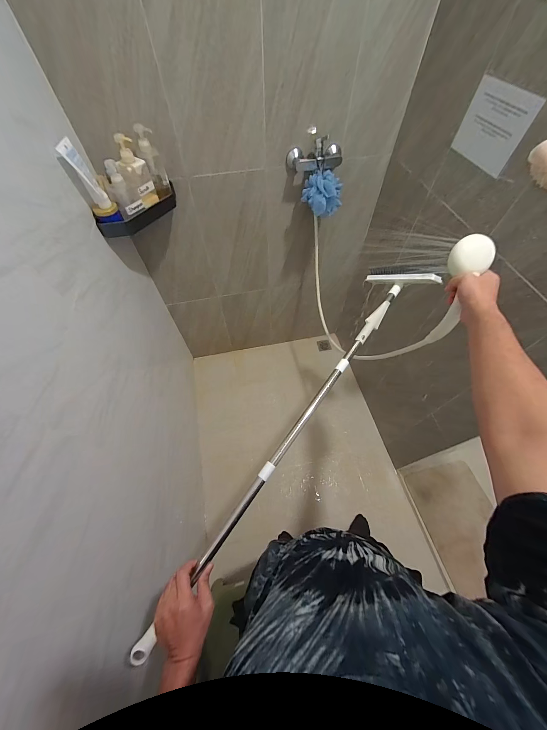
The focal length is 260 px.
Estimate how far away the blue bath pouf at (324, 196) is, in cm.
96.3
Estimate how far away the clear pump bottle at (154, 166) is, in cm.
81.9
